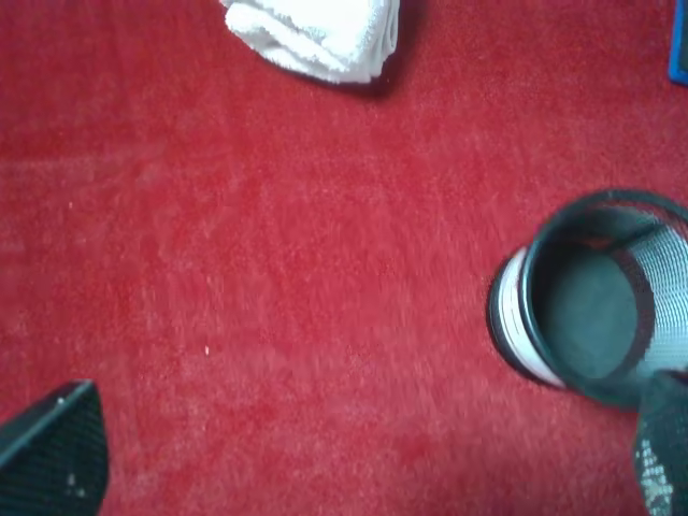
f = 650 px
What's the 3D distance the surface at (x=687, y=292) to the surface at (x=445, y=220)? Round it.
approx 12cm
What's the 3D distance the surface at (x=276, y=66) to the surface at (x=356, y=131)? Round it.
approx 6cm
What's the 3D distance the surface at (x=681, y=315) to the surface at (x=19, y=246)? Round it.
approx 34cm
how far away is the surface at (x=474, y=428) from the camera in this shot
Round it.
Looks like 33cm.
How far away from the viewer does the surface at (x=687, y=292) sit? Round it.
30cm, roughly.
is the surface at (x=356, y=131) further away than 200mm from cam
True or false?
true
